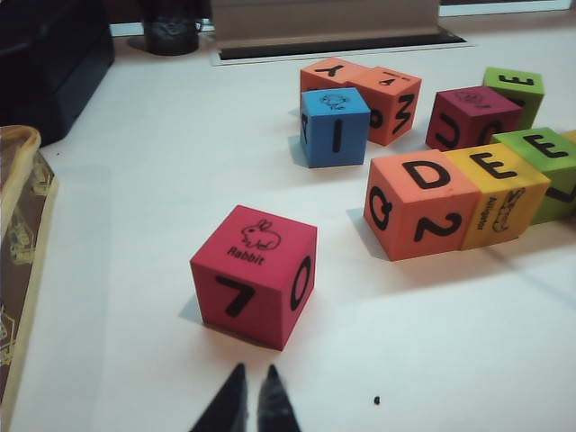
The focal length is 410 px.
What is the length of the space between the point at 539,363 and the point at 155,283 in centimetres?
22.5

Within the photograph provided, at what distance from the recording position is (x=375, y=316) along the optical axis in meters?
0.240

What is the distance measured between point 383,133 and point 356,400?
25.5 centimetres

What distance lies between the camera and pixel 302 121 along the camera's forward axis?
0.369m

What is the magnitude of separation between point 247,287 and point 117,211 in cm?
16.4

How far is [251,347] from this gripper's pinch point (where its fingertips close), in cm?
13.4

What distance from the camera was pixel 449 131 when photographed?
358 mm

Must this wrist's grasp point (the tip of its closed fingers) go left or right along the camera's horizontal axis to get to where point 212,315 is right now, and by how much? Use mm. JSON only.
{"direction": "left", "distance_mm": 37}

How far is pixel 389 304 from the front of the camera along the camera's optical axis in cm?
24.7

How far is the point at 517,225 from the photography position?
280 millimetres

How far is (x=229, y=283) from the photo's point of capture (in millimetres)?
203

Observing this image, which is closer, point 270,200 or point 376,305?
point 376,305

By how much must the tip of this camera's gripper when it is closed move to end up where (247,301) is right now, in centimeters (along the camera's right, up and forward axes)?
(-1.5, -0.5, 11.2)

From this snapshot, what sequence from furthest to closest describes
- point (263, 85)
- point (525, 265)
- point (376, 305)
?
point (263, 85), point (525, 265), point (376, 305)

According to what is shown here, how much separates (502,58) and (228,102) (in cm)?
39.2

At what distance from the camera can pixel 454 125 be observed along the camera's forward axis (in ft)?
1.146

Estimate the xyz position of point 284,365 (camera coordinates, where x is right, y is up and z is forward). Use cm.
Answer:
(-0.6, -7.8, 21.5)

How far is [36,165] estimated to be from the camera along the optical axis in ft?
0.983

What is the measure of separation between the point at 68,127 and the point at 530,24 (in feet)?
2.417

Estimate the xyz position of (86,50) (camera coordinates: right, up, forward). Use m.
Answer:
(-0.231, 0.184, 0.455)

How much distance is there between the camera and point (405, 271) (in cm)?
26.8

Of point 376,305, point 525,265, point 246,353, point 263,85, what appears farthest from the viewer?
point 263,85

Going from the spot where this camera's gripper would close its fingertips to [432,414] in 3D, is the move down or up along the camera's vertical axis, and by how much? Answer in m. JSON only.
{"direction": "down", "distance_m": 0.057}

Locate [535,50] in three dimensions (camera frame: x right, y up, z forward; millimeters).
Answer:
(351, 244, 601)

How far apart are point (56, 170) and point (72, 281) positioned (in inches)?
5.58

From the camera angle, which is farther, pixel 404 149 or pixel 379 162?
pixel 404 149
